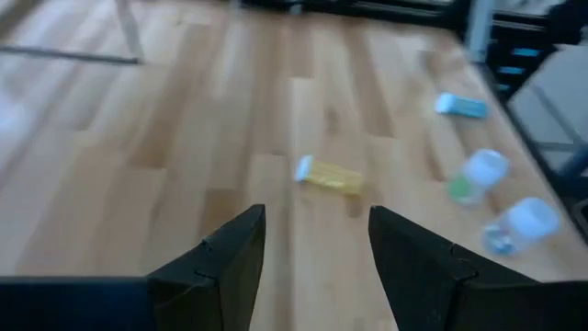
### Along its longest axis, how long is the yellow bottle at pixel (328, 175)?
roughly 2.9 in

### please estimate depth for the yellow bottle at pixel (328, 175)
roughly 12.8 in

